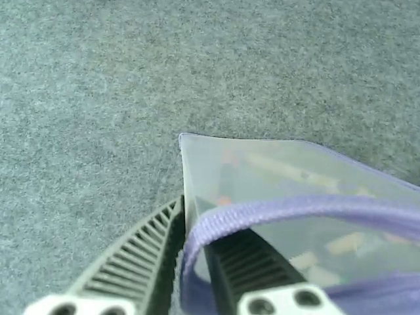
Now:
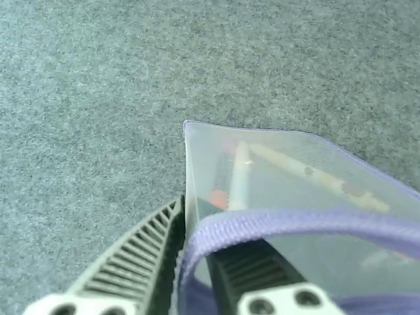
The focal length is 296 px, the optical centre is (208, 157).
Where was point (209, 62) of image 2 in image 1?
[165, 70]
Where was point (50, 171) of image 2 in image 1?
[13, 193]
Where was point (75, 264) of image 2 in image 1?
[45, 284]
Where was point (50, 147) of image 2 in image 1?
[11, 169]
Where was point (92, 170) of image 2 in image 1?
[56, 187]
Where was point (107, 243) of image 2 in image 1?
[77, 258]
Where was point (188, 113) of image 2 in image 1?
[149, 121]
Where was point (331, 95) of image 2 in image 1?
[286, 92]
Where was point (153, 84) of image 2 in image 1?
[113, 97]
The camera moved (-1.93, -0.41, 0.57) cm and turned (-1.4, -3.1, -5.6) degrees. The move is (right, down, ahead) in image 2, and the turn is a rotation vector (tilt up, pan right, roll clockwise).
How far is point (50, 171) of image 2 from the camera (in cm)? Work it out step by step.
Same point in image 1: (13, 193)
Lens distortion: small
Without the rotation = (13, 193) rotated by (1.4, 3.1, 5.6) degrees = (33, 167)
Parallax in x = 33 - 50 = -17 px
Pixels from centre = 33 - 208 = -175 px
Depth = (focal length · move right - pixels from centre · move ahead) / parallax = (296 · (-1.93) - (-175) · 0.57) / (-17) = (-571.28 - (-99.75)) / (-17) = -471.53 / (-17) = 27.7 cm
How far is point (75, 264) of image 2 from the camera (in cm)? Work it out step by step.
Same point in image 1: (45, 284)
Lens distortion: small
Without the rotation = (45, 284) rotated by (1.4, 3.1, 5.6) degrees = (56, 257)
Parallax in x = 56 - 75 = -19 px
Pixels from centre = 56 - 208 = -152 px
Depth = (focal length · move right - pixels from centre · move ahead) / parallax = (296 · (-1.93) - (-152) · 0.57) / (-19) = (-571.28 - (-86.64)) / (-19) = -484.64 / (-19) = 25.5 cm
